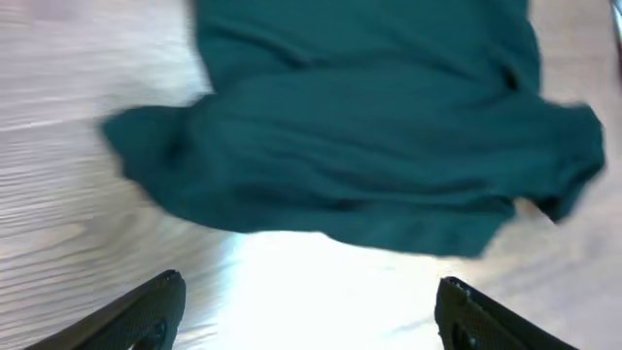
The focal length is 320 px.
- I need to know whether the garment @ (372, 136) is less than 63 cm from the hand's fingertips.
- Yep.
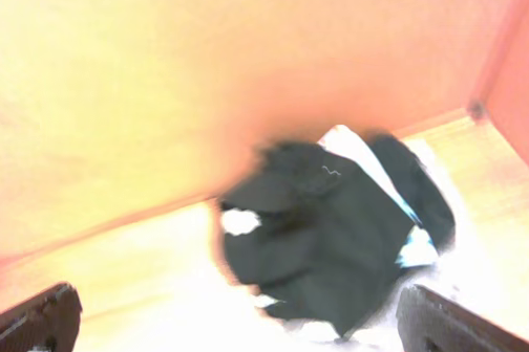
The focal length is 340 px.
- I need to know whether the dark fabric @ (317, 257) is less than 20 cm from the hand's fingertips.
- Nope.
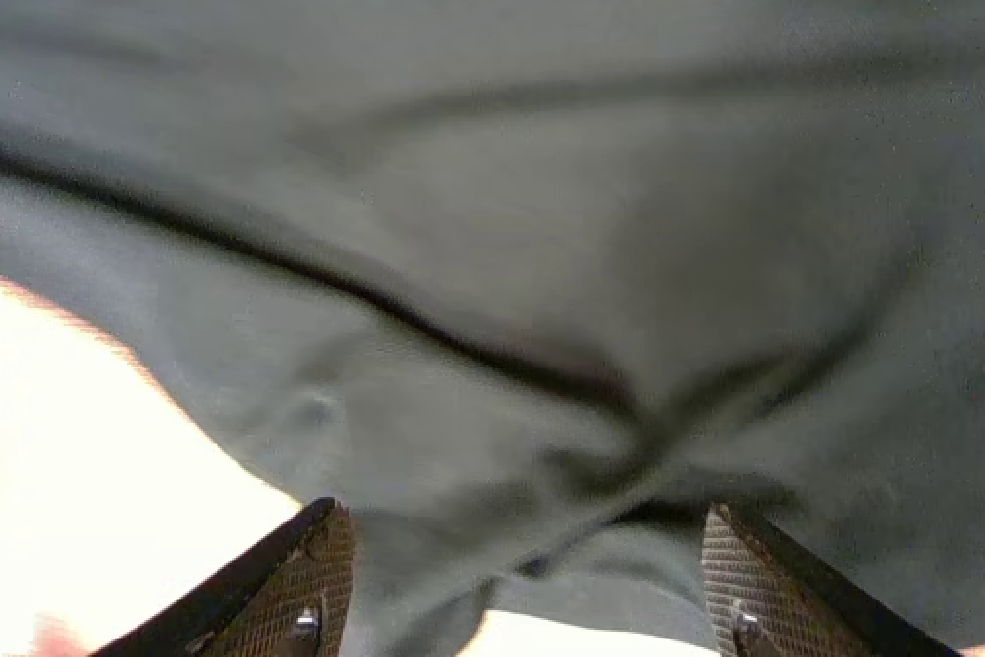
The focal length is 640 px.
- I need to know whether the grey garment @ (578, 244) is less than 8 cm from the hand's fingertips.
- Nope.
